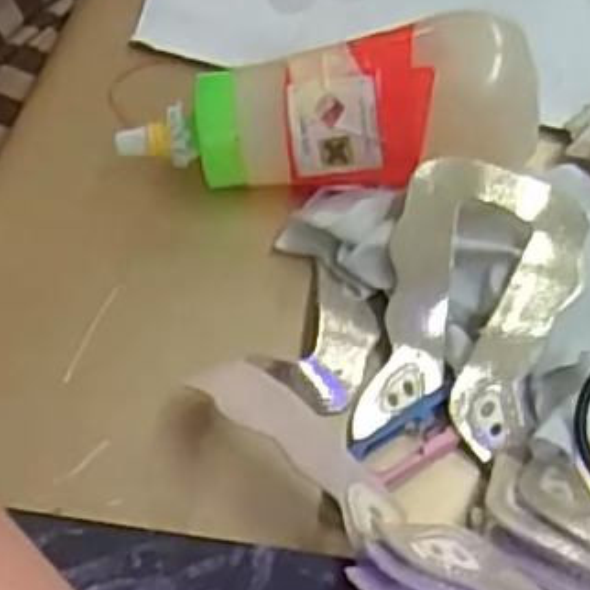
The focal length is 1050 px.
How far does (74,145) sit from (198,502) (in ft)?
0.535

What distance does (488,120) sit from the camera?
0.397 m

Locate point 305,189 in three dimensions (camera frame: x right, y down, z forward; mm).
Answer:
(4, -41, 404)

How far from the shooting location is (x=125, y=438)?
359mm

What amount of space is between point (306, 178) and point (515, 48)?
0.303 feet

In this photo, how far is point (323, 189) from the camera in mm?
401

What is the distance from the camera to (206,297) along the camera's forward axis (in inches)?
15.40

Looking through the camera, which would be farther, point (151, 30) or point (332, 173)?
point (151, 30)

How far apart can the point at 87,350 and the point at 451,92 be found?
165 millimetres

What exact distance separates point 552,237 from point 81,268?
0.174m

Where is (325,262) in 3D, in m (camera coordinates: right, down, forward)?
(0.011, -0.012, 0.390)

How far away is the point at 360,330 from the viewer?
37.9 centimetres

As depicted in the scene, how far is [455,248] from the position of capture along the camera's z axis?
37.4 centimetres

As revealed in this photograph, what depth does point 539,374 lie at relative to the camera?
1.174 feet

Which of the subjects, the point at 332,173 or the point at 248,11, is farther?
the point at 248,11

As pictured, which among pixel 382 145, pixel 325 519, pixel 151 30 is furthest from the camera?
pixel 151 30

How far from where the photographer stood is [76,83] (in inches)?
17.65

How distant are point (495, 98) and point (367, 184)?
0.192 feet

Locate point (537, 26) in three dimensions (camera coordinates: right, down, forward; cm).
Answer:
(11.0, -12.1, 46.8)

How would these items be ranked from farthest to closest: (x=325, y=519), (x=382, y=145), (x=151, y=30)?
(x=151, y=30) > (x=382, y=145) > (x=325, y=519)

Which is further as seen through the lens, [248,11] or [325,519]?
[248,11]

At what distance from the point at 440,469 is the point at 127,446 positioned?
10.6 centimetres

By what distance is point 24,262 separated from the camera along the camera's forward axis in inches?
15.57
